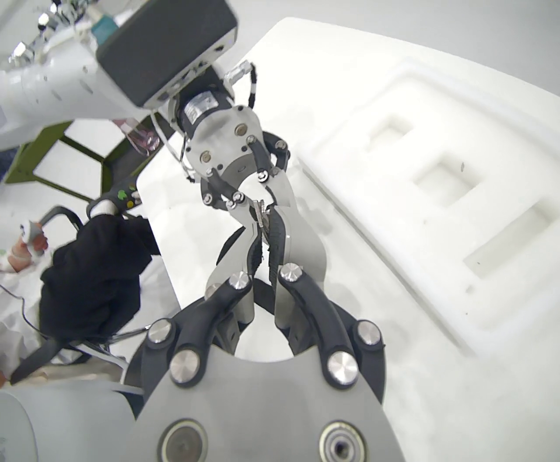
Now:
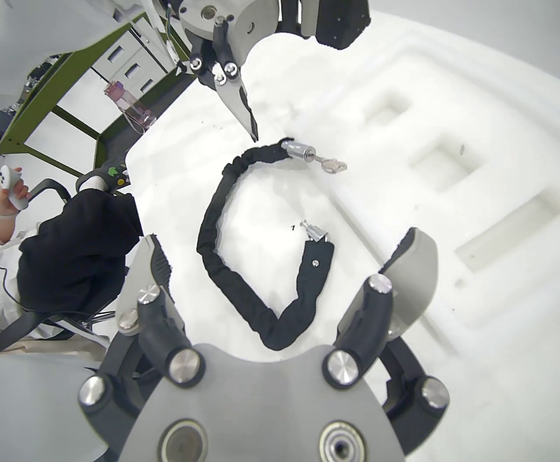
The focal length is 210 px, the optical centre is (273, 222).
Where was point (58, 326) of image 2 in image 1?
[77, 350]
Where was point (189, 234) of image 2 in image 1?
[208, 253]
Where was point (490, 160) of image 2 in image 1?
[488, 175]
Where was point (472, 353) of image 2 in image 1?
[486, 351]
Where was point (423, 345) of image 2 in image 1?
[441, 347]
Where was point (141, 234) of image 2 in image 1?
[154, 253]
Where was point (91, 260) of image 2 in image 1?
[109, 284]
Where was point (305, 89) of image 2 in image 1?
[309, 111]
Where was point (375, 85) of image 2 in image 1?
[377, 108]
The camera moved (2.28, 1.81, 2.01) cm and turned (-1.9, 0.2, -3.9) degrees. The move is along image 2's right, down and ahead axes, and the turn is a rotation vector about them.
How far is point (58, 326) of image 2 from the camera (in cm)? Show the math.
Same point in image 1: (77, 350)
Lens distortion: too large to triangulate
Depth by eye ≈ 59.6 cm
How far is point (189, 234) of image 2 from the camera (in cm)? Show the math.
Same point in image 1: (208, 253)
Lens distortion: small
With the camera's turn undone = (208, 253) rotated by (1.9, -0.2, 3.9) degrees = (206, 241)
Shift in x = 206 - 189 = 17 px
Pixels from centre = 206 - 273 = -67 px
Depth = (focal length · move right - pixels from centre · move ahead) / shift = (210 · 2.28 - (-67) · 2.01) / 17 = (478.8 - (-134.67)) / 17 = 613.47 / 17 = 36.1 cm
